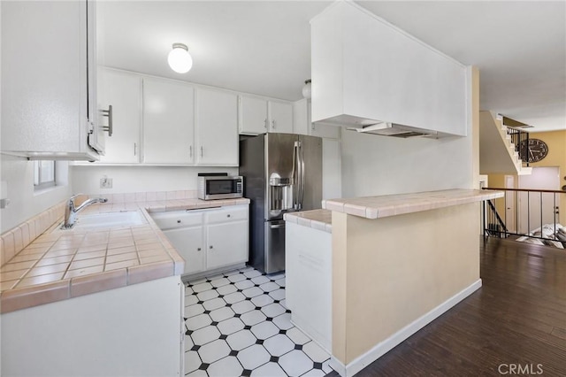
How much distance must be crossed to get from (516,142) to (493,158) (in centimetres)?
241

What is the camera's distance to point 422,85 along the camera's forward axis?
220cm

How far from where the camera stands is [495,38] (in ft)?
6.96

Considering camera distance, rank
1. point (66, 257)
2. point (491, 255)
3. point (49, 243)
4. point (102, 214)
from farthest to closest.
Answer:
1. point (491, 255)
2. point (102, 214)
3. point (49, 243)
4. point (66, 257)

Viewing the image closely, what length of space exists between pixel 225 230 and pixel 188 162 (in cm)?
96

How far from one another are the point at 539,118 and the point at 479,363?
5943 mm

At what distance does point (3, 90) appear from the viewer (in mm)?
848

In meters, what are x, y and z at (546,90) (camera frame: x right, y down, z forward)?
(3.62, -1.34, 3.50)

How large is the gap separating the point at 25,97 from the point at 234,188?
251 cm

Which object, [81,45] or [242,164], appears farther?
[242,164]

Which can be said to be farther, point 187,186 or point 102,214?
point 187,186

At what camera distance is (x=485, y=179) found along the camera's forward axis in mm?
6816

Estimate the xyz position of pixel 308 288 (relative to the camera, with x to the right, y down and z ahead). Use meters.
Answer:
(0.19, 0.75, 1.93)

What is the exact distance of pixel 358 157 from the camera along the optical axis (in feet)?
13.3

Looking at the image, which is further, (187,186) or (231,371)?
(187,186)

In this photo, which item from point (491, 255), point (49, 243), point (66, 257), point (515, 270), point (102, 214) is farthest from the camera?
point (491, 255)

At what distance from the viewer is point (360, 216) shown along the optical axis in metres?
1.50

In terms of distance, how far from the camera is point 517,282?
2.83 metres

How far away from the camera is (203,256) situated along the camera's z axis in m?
2.97

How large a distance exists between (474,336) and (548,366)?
390 millimetres

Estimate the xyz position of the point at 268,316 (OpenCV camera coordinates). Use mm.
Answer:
(-127, 1117, 2225)

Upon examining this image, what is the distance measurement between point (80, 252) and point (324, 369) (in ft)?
5.05

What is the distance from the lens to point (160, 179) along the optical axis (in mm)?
3246
